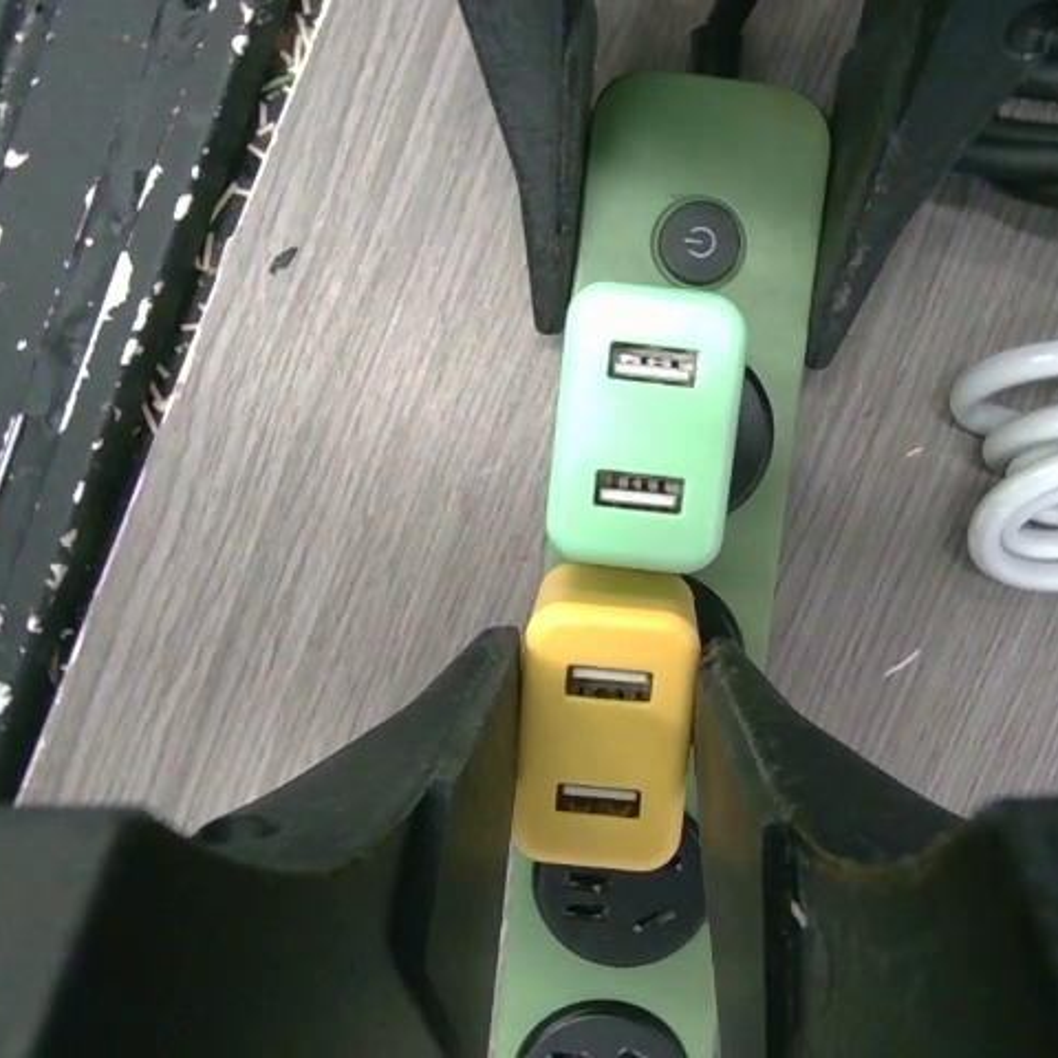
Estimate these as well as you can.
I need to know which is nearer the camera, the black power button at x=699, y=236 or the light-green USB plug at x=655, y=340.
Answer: the light-green USB plug
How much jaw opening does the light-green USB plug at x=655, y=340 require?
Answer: 2.5 cm
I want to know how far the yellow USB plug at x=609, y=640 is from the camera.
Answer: 13.5 cm
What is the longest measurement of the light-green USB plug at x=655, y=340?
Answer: 3.9 cm
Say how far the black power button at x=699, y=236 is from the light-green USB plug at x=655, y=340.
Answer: 5.3 cm
